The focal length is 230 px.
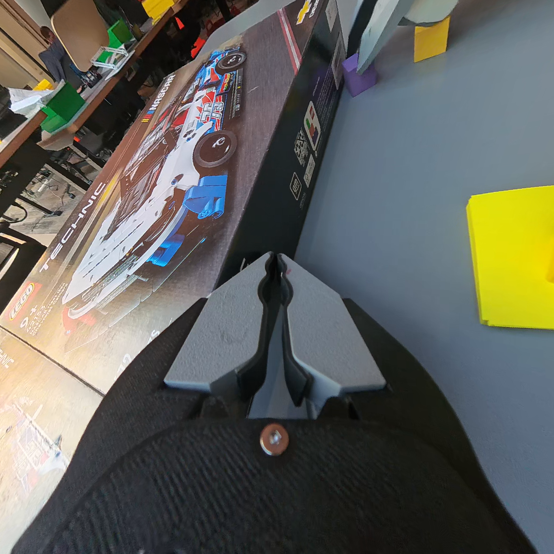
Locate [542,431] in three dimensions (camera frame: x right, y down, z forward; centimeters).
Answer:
(11.0, 6.4, 9.7)

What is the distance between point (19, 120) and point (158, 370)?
13.489 feet

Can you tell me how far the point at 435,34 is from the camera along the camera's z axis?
20.7cm

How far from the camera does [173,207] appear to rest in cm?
17.7

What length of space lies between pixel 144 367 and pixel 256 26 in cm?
36.6

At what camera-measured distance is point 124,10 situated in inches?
85.07

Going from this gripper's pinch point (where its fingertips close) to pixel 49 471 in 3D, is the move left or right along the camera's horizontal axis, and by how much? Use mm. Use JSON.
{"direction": "left", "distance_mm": 109}

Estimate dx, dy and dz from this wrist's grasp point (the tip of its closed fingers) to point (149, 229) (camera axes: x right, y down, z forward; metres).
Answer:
(-0.098, -0.021, 0.026)

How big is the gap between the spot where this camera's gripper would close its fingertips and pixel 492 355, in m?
0.125

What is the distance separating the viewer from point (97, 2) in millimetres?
2045

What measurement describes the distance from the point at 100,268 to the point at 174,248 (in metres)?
0.081

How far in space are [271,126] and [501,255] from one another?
158mm

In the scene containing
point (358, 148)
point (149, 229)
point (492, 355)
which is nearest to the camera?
point (492, 355)

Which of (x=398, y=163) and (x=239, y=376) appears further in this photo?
(x=398, y=163)

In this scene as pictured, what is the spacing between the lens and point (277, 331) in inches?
6.74

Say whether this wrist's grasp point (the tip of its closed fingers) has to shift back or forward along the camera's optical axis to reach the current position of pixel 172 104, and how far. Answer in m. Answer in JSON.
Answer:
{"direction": "forward", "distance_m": 0.136}

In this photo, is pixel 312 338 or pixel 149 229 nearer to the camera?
pixel 312 338

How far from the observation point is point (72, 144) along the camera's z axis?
1.495 metres

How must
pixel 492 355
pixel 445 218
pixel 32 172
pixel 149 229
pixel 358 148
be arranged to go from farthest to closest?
pixel 32 172 → pixel 358 148 → pixel 149 229 → pixel 445 218 → pixel 492 355

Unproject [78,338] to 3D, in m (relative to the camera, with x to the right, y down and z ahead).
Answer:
(-0.131, 0.041, 0.153)

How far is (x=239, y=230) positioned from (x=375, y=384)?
0.102 meters

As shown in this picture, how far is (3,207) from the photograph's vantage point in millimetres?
1128

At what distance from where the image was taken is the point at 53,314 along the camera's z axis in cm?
18.4

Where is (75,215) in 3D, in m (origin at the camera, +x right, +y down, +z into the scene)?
(-0.227, -0.070, 0.262)

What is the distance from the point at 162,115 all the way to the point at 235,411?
13.58 inches

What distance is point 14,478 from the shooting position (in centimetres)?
11.8

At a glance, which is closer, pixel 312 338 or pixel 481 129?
pixel 312 338
